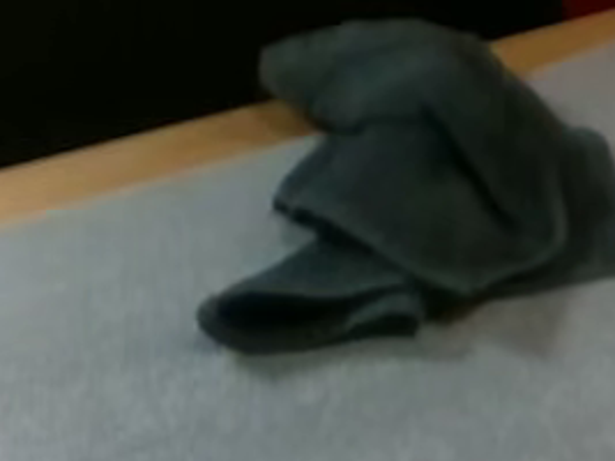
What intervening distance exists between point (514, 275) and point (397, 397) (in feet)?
0.360

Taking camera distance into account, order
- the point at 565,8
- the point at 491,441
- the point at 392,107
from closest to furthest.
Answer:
1. the point at 491,441
2. the point at 392,107
3. the point at 565,8

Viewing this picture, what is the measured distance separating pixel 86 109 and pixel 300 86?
0.528 feet

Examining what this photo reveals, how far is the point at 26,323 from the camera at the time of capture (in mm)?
663

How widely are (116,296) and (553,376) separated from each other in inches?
8.39

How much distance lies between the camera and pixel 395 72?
2.490ft

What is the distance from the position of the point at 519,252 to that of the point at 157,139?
0.227 m

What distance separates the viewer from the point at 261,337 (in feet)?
2.121

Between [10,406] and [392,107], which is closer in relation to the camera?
[10,406]

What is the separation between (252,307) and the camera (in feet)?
2.126

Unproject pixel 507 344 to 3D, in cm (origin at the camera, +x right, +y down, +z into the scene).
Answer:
(9.3, 5.3, 64.8)

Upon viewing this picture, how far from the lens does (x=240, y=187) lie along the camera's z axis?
0.761 meters

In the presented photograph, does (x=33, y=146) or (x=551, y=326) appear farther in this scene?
(x=33, y=146)

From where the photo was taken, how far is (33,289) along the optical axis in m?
0.686

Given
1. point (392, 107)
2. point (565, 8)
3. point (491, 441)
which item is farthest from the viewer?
point (565, 8)

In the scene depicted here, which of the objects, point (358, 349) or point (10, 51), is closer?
point (358, 349)

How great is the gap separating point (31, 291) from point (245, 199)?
0.129 meters

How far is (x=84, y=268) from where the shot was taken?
69.9 cm

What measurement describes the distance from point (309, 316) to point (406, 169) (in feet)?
0.364

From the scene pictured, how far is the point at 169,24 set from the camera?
2.935ft

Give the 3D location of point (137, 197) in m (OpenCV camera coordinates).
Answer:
(-0.090, -0.017, 0.754)

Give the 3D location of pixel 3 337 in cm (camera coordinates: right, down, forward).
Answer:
(-14.0, 5.0, 65.5)

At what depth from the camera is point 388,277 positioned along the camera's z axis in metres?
0.661
